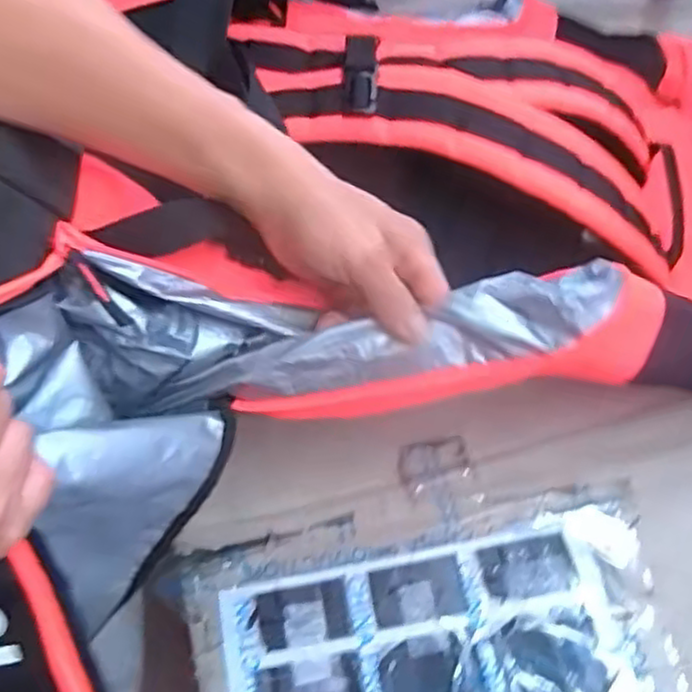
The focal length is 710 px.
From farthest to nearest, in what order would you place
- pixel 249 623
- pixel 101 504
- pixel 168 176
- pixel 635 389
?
pixel 635 389 → pixel 249 623 → pixel 168 176 → pixel 101 504

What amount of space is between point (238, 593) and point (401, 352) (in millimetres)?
233

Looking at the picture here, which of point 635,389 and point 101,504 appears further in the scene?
point 635,389

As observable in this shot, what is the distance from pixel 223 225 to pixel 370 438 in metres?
0.229

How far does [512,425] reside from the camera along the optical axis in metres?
0.586

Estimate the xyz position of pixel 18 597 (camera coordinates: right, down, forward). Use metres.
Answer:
(-0.169, 0.132, 0.364)

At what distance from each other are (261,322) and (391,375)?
3.43 inches

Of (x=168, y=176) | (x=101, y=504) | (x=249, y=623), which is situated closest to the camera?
(x=101, y=504)

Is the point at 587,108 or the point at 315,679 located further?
the point at 587,108

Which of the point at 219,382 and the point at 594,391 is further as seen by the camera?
the point at 594,391

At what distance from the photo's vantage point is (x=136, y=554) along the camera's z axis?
45.5cm

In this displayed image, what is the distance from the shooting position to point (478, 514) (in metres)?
0.554

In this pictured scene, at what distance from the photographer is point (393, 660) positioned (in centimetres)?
50.0

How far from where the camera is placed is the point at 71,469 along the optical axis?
0.389 m

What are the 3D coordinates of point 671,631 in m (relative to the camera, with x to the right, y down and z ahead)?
(0.249, 0.218, 0.499)

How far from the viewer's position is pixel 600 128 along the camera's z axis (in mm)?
589

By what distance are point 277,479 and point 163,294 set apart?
205 mm

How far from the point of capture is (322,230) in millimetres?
428

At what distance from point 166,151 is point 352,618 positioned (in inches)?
13.41

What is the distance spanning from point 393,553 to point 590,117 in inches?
14.81

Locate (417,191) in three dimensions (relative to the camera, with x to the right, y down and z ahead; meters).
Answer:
(0.055, -0.110, 0.556)

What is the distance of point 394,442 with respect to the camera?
1.940 feet

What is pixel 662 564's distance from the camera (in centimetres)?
52.3
